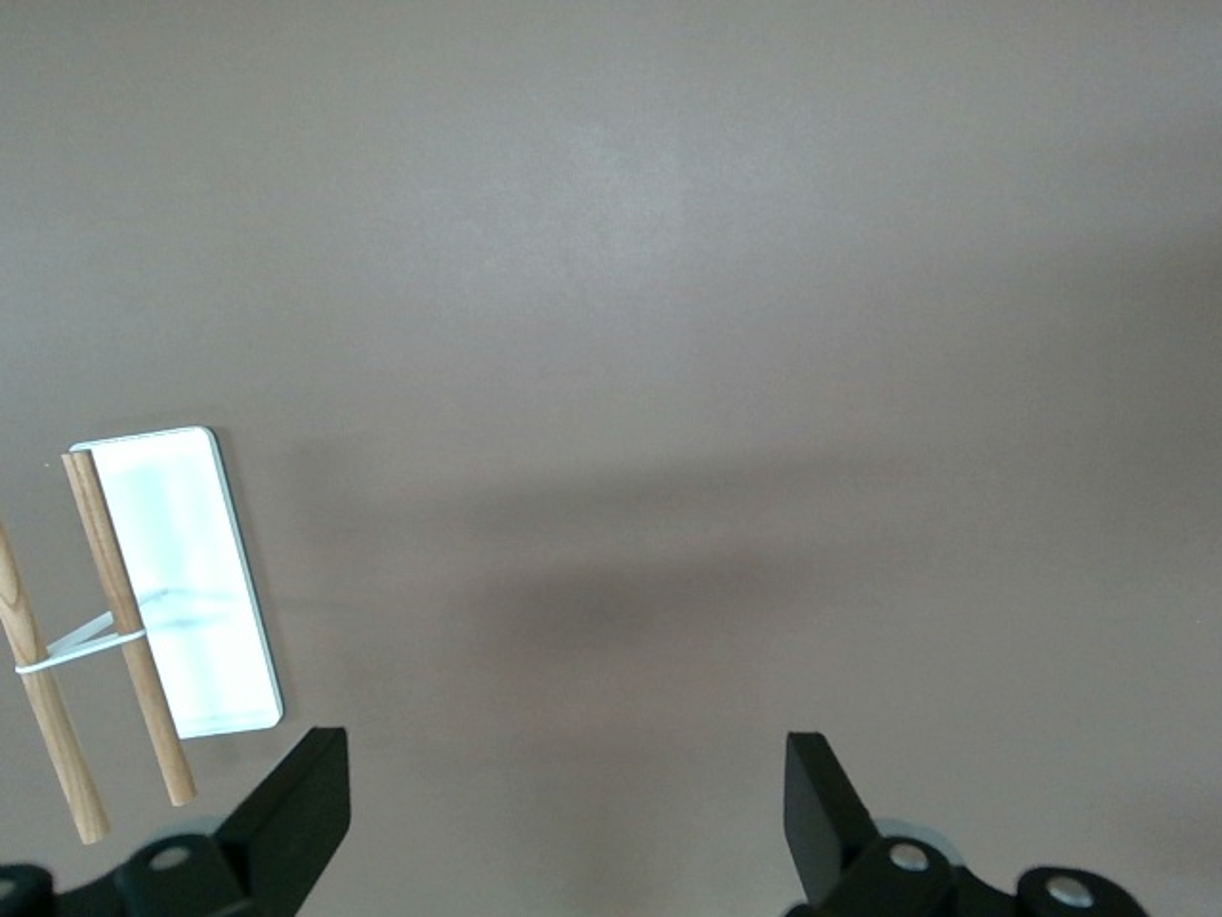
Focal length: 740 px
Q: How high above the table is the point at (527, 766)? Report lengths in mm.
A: 0mm.
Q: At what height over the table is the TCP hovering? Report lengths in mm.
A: 383mm.
